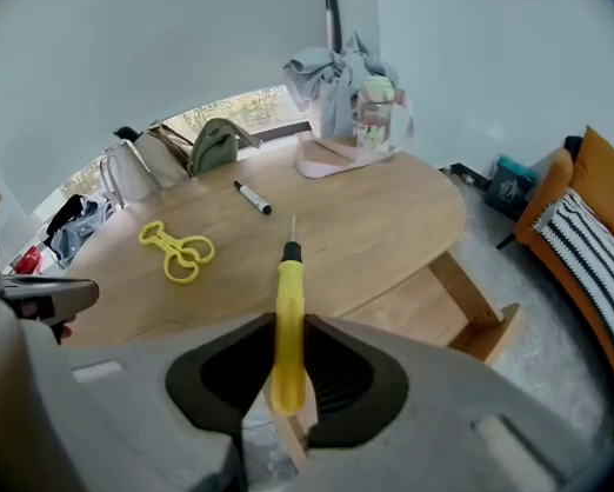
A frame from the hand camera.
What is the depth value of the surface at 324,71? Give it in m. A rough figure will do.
About 0.43 meters.
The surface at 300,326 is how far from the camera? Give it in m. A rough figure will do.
About 0.11 meters.
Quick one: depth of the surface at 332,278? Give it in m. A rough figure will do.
About 0.21 meters.
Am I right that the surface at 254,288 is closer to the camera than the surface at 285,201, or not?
Yes.
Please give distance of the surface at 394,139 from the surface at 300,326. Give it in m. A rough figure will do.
About 0.44 meters.
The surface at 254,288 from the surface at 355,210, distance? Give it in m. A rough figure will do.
About 0.19 meters.
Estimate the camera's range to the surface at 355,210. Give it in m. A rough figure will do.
About 0.28 meters.
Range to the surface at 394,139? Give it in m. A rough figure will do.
About 0.36 meters.
